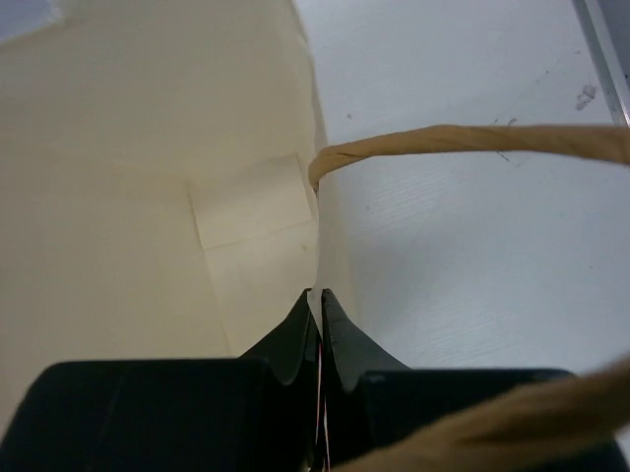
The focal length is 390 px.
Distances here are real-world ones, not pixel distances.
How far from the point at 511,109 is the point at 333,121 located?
6.22 inches

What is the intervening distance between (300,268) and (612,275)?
274mm

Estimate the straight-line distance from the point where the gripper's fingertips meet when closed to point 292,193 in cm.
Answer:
22.1

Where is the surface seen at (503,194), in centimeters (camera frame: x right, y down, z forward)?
(16.0, -4.3, 34.2)

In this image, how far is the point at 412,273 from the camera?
0.35 meters

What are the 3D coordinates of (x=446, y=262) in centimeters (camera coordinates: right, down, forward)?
(11.1, 1.8, 35.0)

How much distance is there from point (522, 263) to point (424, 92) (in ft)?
0.57

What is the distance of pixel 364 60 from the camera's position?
35.4 centimetres

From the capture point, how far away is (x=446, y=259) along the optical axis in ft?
1.15

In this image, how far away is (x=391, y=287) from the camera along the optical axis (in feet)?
1.17

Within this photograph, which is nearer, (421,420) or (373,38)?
(421,420)

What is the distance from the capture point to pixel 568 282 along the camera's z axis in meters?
0.34

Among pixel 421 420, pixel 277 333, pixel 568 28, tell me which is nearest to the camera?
pixel 421 420

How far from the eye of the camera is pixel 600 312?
33.4 cm

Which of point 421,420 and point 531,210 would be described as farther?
point 531,210

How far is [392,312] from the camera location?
0.36 metres

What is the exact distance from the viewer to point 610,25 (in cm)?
33.3

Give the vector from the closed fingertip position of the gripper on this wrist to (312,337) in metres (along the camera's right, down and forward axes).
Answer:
(-0.001, 0.006, -0.052)

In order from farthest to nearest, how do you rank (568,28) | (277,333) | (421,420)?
(568,28) > (277,333) > (421,420)

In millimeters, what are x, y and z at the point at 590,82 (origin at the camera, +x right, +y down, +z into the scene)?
(230, -138, 330)

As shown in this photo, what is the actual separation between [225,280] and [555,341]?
0.30m

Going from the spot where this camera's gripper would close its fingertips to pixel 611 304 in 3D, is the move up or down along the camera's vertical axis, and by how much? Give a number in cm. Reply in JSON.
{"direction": "down", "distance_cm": 3.6}

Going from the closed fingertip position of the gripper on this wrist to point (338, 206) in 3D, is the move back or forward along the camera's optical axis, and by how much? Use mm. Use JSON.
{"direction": "forward", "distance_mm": 210}

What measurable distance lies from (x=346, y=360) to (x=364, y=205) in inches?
11.28

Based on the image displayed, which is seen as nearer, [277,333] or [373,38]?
[277,333]

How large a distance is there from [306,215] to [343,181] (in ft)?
0.15

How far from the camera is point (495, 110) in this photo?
0.34 metres
